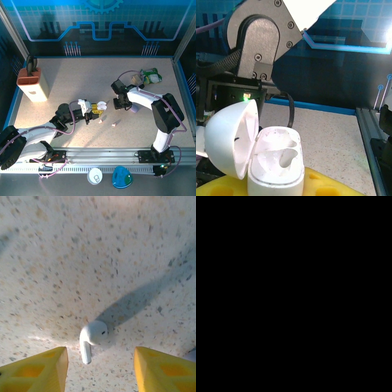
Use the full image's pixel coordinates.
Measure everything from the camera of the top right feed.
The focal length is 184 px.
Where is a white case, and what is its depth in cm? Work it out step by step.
Location: (275, 174)
Endpoints: (219, 111), (301, 195)
Size in the image = sqrt((301 - 219)**2 + (195 - 111)**2) = 117 px
Actual size ~ 4.1 cm
Distance = focal length * actual size / size in the image = 184 * 4.1 / 117 = 6.4 cm
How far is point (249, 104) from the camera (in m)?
0.079
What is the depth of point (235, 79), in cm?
18.3
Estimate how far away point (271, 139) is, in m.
0.080
